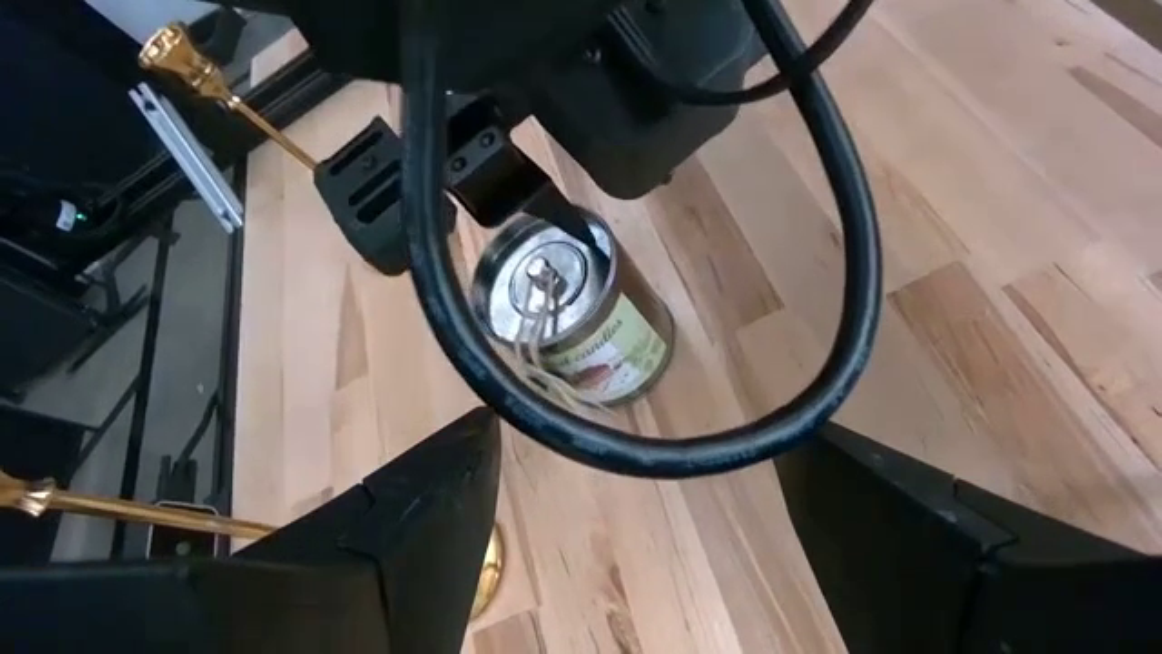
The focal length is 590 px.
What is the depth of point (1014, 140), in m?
0.295
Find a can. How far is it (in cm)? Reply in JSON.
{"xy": [547, 282], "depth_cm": 26.7}
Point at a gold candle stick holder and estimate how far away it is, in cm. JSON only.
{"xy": [171, 55], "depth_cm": 30.8}
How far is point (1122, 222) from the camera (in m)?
0.260
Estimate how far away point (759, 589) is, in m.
0.261
